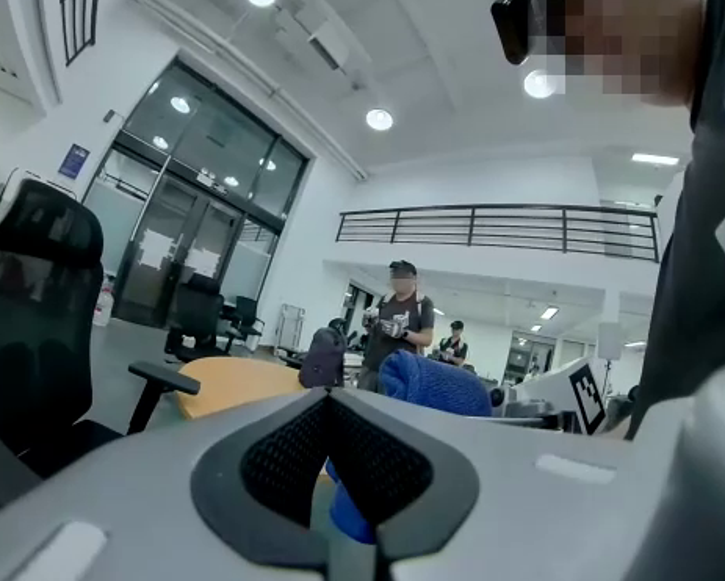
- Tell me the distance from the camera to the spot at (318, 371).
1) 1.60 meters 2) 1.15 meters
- 2
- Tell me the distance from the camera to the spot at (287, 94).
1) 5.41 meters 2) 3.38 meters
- 2
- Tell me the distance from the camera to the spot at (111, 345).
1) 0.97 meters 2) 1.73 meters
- 2
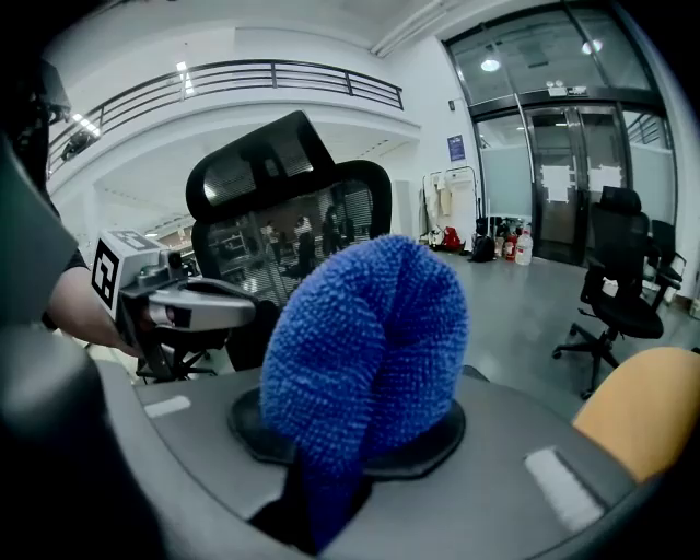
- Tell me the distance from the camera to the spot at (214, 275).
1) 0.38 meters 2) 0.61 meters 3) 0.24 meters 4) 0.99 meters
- 1
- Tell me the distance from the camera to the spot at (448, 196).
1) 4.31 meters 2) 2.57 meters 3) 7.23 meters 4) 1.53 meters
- 2
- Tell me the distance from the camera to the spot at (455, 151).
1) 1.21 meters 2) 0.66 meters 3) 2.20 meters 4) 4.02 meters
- 3
